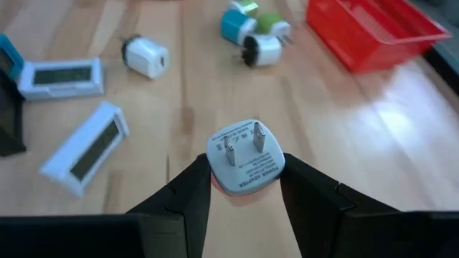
farther from camera: the small plug adapter or the small white plug?
The small white plug

Do you know how wide the small white plug is?
1.3 inches

